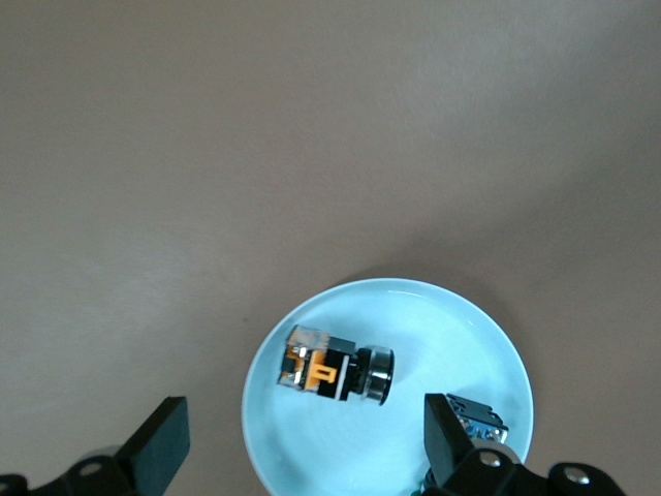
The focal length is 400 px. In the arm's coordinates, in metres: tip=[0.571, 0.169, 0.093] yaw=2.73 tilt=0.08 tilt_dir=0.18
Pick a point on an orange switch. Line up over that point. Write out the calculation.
Orange switch: pixel (333, 374)
Spot straight below the gripper: (327, 332)
Error right in the image ≈ 0.005 m
Error up in the image ≈ -0.019 m
Image right, in the arm's axes = (cos(yaw), sin(yaw)) = (cos(2.73), sin(2.73)) = (-0.916, 0.400)
Image up, in the arm's axes = (-sin(yaw), cos(yaw)) = (-0.400, -0.916)
Move = error right · image right + error up · image up = 0.005 · (-0.916, 0.400) + (-0.019) · (-0.400, -0.916) = (0.003, 0.019) m
Goal = tip + move = (0.571, 0.169) + (0.003, 0.019) = (0.574, 0.188) m
Length of the move = √(0.003² + 0.019²) = 0.019 m
Lined up before moving (within 0.02 m)? 0.019 < 0.02, so yes
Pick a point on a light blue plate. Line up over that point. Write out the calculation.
Light blue plate: pixel (484, 341)
Spot straight below the gripper: (327, 332)
Error right in the image ≈ 0.101 m
Error up in the image ≈ -0.009 m
Image right, in the arm's axes = (cos(yaw), sin(yaw)) = (cos(2.73), sin(2.73)) = (-0.916, 0.400)
Image up, in the arm's axes = (-sin(yaw), cos(yaw)) = (-0.400, -0.916)
Move = error right · image right + error up · image up = 0.101 · (-0.916, 0.400) + (-0.009) · (-0.400, -0.916) = (-0.089, 0.049) m
Goal = tip + move = (0.571, 0.169) + (-0.089, 0.049) = (0.482, 0.218) m
Length of the move = √((-0.089)² + 0.049²) = 0.102 m
Lined up before moving (within 0.02 m)? 0.102 ≥ 0.02, so no
